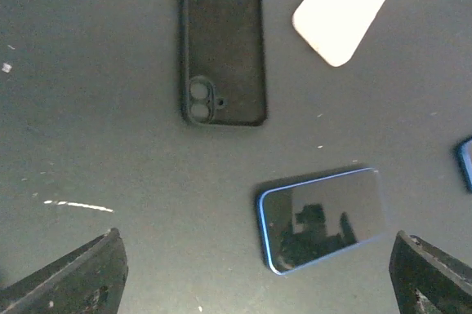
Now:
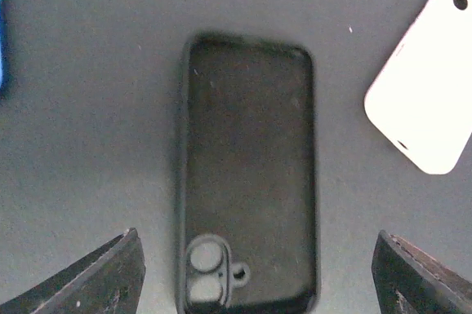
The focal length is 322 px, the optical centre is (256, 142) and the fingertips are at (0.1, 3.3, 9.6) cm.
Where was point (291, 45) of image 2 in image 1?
out of view
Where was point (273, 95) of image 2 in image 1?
[237, 3]
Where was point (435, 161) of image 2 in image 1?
[335, 56]
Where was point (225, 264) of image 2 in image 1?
[211, 96]
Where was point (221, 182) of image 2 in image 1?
[207, 49]
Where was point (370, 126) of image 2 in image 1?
[296, 34]
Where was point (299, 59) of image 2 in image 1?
out of view
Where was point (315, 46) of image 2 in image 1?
out of view
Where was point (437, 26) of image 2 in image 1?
out of view
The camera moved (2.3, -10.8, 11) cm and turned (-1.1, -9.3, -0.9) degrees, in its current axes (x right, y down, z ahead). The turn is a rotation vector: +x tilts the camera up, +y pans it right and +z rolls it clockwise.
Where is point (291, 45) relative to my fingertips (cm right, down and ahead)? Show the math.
In image 1: out of view, so can't triangulate
Depth by eye ≈ 19.0 cm
Right of the camera = (x - centre x) * depth / focal length = (291 - 256) * 19.0 / 322 = 2.1 cm
Down from the camera = (y - centre y) * depth / focal length = (45 - 142) * 19.0 / 322 = -5.7 cm
Offset = (right, down, depth) - fingertips = (2.1, -5.7, 19.0) - (0.1, 3.3, 9.6) = (2.0, -9.0, 9.4) cm
Between the fingers? no
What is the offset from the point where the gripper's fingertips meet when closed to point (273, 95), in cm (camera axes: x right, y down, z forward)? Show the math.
In image 1: (237, 3)
Lens distortion: small
With the camera's turn undone = (237, 3) rotated by (1.1, 9.3, 0.9) degrees = (292, -5)
Parallax in y = -5 - 95 = -100 px
Pixels from centre = -5 - 142 = -147 px
Depth = (focal length * move down - pixels from centre * move ahead) / parallax = (322 * (-10.8) - (-147) * 11) / (-100) = (-3477.6 - (-1617)) / (-100) = -1860.6 / (-100) = 18.6 cm
Right of the camera = (x - centre x) * depth / focal length = (273 - 256) * 18.6 / 322 = 1.0 cm
Down from the camera = (y - centre y) * depth / focal length = (95 - 142) * 18.6 / 322 = -2.7 cm
Offset = (right, down, depth) - fingertips = (1.0, -2.7, 18.6) - (0.1, 3.3, 9.6) = (0.9, -6.0, 9.0) cm
Between the fingers? no
